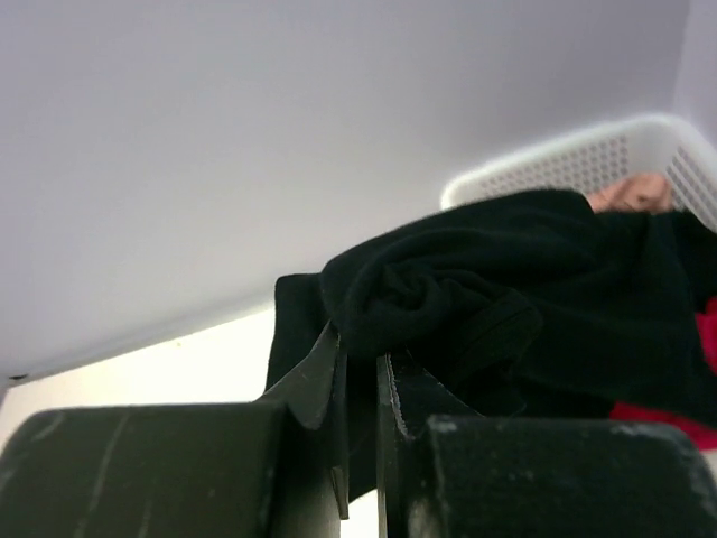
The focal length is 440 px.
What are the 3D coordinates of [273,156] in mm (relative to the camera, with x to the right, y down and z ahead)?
(-104, -132, 487)

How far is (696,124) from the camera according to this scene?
1.446ft

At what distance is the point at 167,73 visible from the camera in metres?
0.41

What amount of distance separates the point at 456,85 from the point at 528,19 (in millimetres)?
82

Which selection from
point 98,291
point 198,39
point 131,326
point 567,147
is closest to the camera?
point 198,39

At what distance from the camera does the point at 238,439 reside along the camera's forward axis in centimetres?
3.3

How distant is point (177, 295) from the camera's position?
67.8 centimetres

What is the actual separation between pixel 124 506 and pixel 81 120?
0.52 m

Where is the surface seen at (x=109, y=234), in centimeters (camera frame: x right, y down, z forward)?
(-33.4, -5.3, 56.5)

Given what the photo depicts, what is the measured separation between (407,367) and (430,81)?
0.39 meters

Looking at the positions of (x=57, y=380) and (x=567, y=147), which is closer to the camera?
(x=567, y=147)

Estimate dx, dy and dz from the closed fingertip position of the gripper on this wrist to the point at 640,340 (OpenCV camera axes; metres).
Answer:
(0.120, 0.010, 0.040)

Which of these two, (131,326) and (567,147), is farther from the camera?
(131,326)

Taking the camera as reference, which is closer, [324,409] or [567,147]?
[324,409]

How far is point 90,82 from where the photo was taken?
1.337 feet

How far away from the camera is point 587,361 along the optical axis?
0.19 meters

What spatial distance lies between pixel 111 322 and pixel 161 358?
0.10 m

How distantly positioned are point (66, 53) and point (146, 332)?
0.48m

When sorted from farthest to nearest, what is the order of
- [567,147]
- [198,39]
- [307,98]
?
[567,147] > [307,98] > [198,39]

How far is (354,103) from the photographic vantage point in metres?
0.44

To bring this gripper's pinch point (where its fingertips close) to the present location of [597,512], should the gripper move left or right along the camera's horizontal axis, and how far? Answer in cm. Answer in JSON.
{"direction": "right", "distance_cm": 1.7}

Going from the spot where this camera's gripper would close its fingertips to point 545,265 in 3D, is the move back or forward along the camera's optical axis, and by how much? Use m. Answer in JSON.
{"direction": "forward", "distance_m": 0.036}

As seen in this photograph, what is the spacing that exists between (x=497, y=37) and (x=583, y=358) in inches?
13.02

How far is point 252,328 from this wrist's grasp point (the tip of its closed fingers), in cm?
56.7

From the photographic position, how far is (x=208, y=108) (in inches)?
17.16

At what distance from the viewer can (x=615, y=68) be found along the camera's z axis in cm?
43.2

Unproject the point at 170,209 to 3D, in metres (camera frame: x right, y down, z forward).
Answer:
(-0.241, -0.082, 0.538)
